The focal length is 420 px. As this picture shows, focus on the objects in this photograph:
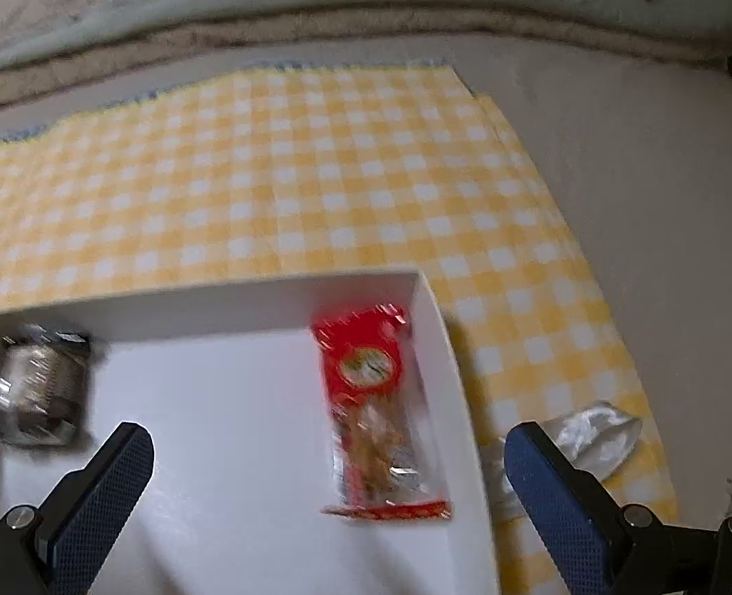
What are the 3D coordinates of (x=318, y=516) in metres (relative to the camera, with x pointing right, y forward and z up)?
(-0.024, 0.214, -0.121)

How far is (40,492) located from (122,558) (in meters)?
0.077

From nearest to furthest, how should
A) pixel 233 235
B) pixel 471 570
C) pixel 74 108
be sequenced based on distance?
pixel 471 570 → pixel 233 235 → pixel 74 108

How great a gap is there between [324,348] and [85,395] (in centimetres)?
17.0

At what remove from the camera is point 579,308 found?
11.83 inches

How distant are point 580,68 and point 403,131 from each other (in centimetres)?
42.4

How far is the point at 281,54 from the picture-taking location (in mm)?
565

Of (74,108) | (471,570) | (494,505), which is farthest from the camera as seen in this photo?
(74,108)

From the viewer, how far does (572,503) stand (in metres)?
0.076

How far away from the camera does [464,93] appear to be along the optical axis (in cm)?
45.8

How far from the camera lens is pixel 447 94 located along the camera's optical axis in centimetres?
45.4

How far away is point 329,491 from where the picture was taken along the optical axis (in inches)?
8.74

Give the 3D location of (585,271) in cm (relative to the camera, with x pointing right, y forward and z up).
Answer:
(18.4, 32.2, 2.2)

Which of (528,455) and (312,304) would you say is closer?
(528,455)

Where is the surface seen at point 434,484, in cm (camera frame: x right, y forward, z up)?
(3.8, 21.0, -9.9)

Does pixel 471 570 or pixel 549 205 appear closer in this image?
pixel 471 570

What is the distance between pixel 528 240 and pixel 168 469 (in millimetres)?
317

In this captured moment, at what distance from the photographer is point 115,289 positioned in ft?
0.974

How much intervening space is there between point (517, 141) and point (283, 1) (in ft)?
1.433

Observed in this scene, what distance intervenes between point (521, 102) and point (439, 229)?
0.945ft

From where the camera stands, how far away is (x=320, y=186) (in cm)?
36.2

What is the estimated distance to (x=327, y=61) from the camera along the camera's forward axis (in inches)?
21.77

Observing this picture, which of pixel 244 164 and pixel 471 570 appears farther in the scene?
pixel 244 164
